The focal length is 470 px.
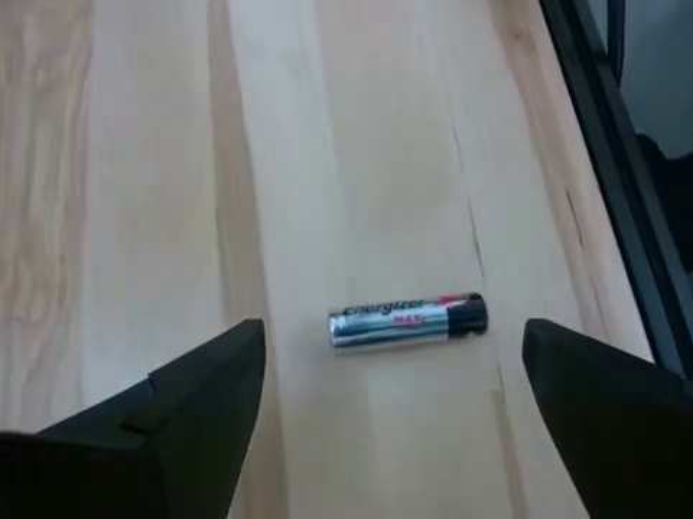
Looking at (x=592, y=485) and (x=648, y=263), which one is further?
(x=648, y=263)

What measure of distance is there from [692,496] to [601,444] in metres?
0.017

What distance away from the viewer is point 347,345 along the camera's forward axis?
0.472ft

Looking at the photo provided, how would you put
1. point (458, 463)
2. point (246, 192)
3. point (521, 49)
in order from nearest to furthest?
1. point (458, 463)
2. point (246, 192)
3. point (521, 49)

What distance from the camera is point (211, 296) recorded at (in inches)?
6.10

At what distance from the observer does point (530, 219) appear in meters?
0.172

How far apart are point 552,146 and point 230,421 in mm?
159

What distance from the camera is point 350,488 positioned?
0.141 meters

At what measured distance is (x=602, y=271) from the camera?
16.8cm

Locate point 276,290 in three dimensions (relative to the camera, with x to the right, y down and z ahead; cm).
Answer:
(-2.3, 1.0, 15.7)

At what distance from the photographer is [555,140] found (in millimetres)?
183

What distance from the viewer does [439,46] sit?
19.2 centimetres

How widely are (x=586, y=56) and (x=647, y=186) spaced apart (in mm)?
62

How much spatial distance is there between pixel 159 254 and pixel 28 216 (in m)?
0.047

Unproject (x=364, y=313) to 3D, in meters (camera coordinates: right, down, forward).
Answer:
(0.006, 0.017, 0.145)

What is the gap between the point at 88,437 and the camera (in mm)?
57

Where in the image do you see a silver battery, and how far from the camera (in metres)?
[406, 320], 0.145 metres

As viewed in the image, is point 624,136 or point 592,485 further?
point 624,136
